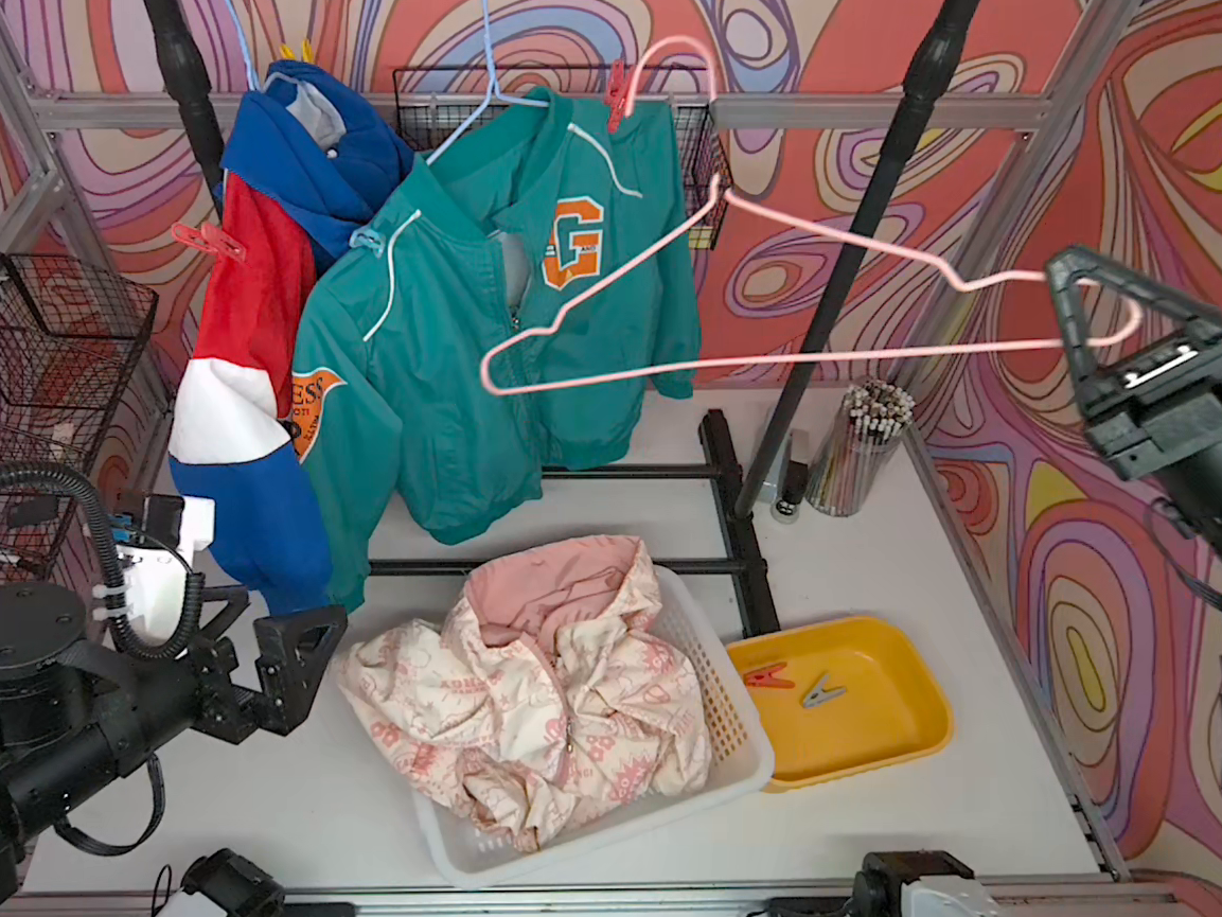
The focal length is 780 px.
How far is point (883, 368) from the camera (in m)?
1.262
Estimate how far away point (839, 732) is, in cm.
87.9
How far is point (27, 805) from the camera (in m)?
0.366
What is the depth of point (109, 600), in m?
0.420
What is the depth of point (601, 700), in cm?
79.9
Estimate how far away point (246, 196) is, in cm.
56.4
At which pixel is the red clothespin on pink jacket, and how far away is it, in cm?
(767, 675), 91.8 cm
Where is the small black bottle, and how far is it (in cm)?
(795, 482), 105.5 cm
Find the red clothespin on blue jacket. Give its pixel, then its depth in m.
(222, 243), 0.548 m
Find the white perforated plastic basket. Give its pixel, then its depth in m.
(740, 764), 0.797 m
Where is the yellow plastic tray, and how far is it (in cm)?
(829, 700), 90.7 cm
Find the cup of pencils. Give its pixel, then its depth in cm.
(873, 416), 94.9 cm
